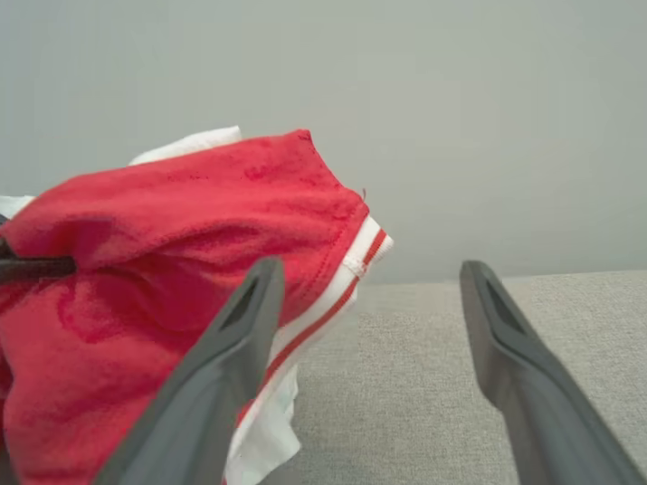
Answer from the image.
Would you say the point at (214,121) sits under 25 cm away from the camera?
no
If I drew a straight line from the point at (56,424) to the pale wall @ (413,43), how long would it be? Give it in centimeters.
roughly 50.9 cm
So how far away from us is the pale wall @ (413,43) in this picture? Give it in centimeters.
Around 51.4 cm.
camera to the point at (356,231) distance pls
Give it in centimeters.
17.0 cm.
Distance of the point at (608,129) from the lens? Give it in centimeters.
I'd estimate 51.6 cm.
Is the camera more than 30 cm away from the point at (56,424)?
no
